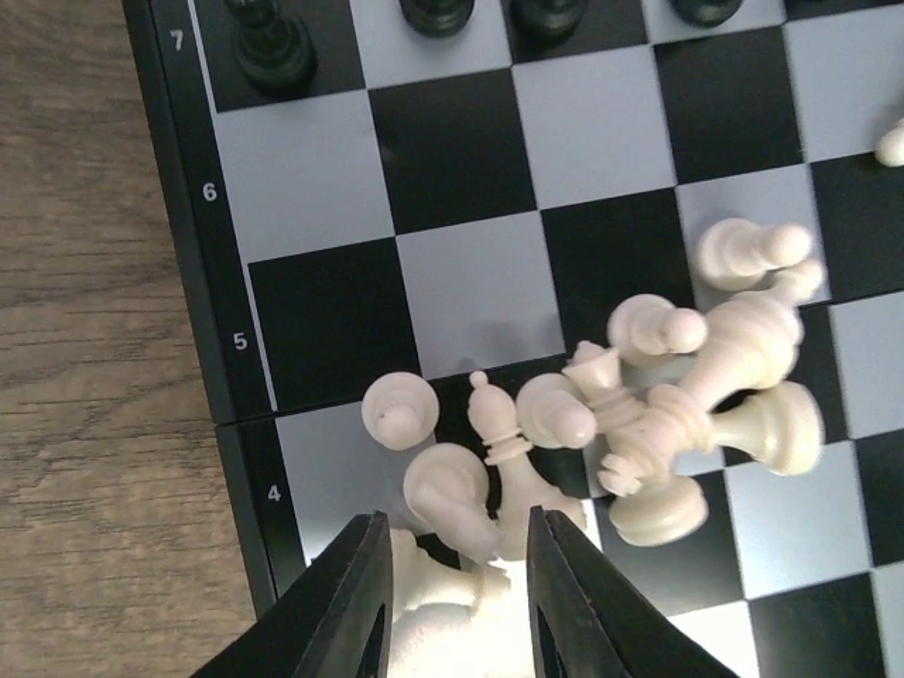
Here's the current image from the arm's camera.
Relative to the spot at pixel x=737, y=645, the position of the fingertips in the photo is higher.
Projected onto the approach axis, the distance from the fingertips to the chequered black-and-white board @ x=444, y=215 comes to 1.9 in.
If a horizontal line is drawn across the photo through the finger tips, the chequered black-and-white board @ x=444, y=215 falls above it.
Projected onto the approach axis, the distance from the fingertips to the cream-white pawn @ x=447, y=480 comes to 0.6 in.
